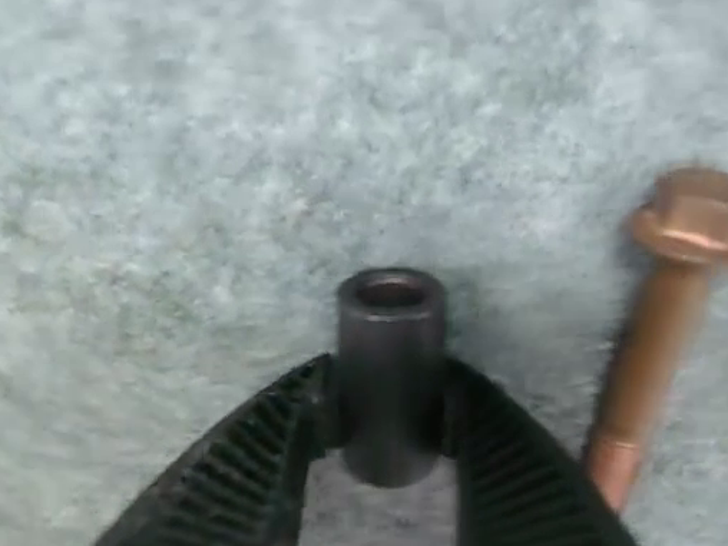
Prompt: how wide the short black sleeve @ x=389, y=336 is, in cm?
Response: 1.9 cm

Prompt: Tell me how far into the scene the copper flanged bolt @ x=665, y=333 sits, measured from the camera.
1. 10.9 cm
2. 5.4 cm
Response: 1. 10.9 cm

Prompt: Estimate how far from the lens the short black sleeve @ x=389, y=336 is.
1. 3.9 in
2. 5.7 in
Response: 1. 3.9 in

